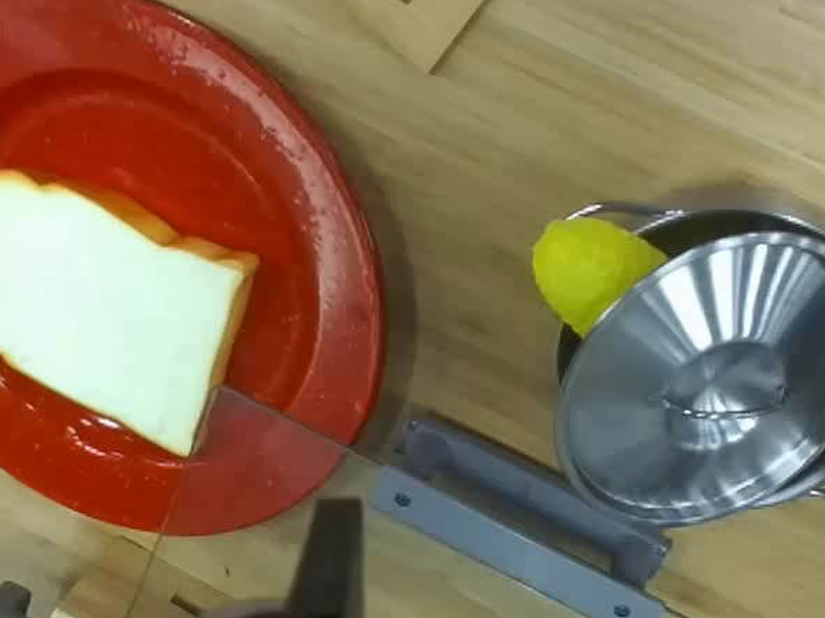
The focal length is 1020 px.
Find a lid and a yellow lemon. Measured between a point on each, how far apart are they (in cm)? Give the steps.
Lid: at (715, 380), depth ~ 35.4 cm
Yellow lemon: at (591, 258), depth ~ 32.9 cm
Offset across the image ~ 6.0 cm
Depth offset = 35.4 - 32.9 = 2.5 cm
Total distance = sqrt(offset across the image**2 + depth offset**2) = sqrt(6.0**2 + 2.5**2) = 6.5 cm
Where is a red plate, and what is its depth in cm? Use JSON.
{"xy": [70, 84], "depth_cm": 44.1}
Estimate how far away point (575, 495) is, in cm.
45.6
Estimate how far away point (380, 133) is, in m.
0.423
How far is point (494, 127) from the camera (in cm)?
41.2
